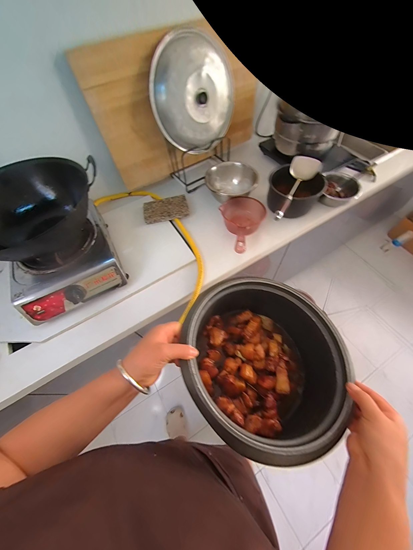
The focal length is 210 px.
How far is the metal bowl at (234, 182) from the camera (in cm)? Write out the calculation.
Edges: (204, 181), (258, 181)
Actual size ~ 22.7 cm
Size in pixels = 258 - 204 = 54 px
Depth = focal length * actual size / size in pixels = 210 * 22.7 / 54 = 88.3 cm
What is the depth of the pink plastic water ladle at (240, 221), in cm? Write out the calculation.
Edges: (241, 196), (241, 253)
Actual size ~ 20.8 cm
Size in pixels = 253 - 196 = 57 px
Depth = focal length * actual size / size in pixels = 210 * 20.8 / 57 = 76.6 cm
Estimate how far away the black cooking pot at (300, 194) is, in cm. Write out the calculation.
Edges: (295, 156), (295, 218)
Actual size ~ 24.6 cm
Size in pixels = 218 - 156 = 62 px
Depth = focal length * actual size / size in pixels = 210 * 24.6 / 62 = 83.3 cm
